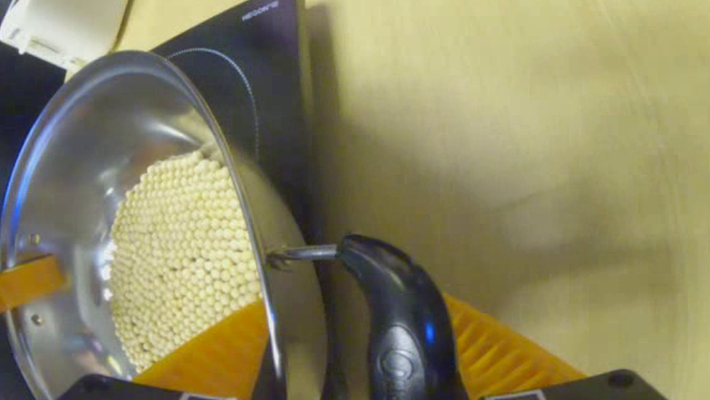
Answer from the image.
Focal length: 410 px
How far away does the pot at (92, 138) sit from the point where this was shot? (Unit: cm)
The depth of the pot at (92, 138) is 20.9 cm.
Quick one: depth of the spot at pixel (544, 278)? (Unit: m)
From the lens, the spot at pixel (544, 278) is about 0.215 m away.
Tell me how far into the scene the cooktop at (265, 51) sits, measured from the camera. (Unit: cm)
The distance between the lens and the cooktop at (265, 51) is 25.4 cm.
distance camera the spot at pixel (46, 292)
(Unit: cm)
The camera sees the spot at pixel (46, 292) at a depth of 21.7 cm.
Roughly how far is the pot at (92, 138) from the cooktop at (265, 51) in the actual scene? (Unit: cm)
The real-world distance between the pot at (92, 138) and the cooktop at (265, 51) is approximately 13.7 cm.
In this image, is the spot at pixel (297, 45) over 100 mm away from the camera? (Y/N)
Y
